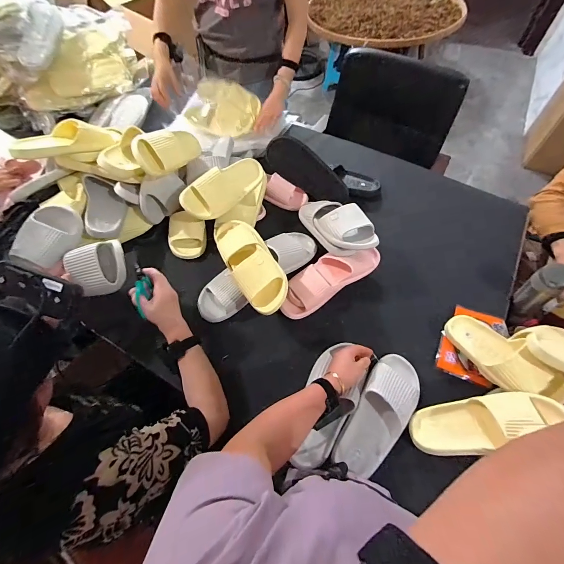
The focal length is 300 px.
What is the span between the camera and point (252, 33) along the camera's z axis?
1.000 metres

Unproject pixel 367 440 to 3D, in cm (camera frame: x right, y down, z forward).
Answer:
(17.3, 32.1, 61.1)

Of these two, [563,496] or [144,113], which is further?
[144,113]

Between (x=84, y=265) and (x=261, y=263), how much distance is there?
37.3 cm

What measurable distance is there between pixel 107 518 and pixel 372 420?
48.1cm

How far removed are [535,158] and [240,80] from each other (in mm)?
2055

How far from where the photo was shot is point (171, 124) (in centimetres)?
108.5

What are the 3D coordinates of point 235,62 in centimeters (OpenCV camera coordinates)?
(-16.7, -78.5, 108.2)

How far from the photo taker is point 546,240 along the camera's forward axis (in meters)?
0.926

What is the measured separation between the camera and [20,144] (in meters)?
0.733

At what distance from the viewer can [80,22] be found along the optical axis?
46.86 inches

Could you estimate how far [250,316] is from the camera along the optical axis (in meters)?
0.776

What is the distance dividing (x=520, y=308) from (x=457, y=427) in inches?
15.62

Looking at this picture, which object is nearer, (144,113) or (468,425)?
(468,425)

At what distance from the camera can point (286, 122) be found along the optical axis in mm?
1167

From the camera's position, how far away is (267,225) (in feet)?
3.037

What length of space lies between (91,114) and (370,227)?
1137 millimetres

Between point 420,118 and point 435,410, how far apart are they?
1.110 meters

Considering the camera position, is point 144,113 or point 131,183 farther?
point 144,113

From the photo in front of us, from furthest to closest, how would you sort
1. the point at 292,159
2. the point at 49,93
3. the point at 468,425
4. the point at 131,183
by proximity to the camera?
the point at 49,93, the point at 292,159, the point at 131,183, the point at 468,425

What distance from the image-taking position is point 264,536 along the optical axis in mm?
222

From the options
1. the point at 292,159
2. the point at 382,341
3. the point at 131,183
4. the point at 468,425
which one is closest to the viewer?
the point at 468,425

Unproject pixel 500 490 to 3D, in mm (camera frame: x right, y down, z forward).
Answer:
(134, 128, 185)
